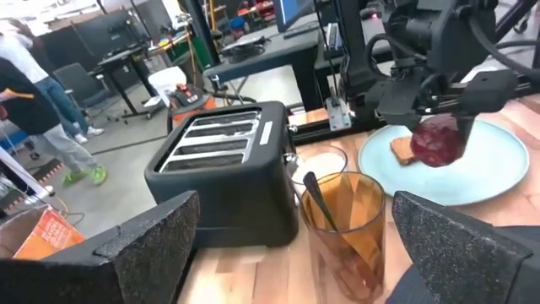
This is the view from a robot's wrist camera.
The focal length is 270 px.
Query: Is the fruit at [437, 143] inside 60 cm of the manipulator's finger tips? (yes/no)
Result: Yes
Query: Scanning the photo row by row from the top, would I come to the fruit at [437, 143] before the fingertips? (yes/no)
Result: Yes
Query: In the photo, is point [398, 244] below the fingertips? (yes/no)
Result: Yes
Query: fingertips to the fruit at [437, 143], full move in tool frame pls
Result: Right 22.0 cm, down 5.9 cm, forward 26.6 cm
